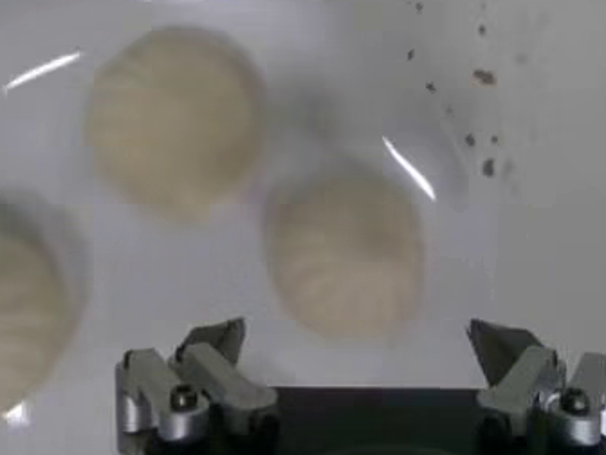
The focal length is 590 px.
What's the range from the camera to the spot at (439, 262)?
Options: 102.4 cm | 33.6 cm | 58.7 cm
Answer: 33.6 cm
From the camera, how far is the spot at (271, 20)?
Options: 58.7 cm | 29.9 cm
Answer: 29.9 cm
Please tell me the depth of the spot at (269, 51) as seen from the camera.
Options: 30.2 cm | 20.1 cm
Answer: 30.2 cm
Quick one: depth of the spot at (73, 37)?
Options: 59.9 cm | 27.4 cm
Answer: 27.4 cm
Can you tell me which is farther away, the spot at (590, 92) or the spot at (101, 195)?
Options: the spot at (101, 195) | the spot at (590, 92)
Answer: the spot at (590, 92)
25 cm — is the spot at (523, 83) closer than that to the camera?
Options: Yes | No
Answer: No
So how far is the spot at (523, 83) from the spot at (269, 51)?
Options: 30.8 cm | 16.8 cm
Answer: 16.8 cm
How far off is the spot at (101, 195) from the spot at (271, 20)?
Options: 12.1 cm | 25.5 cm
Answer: 12.1 cm
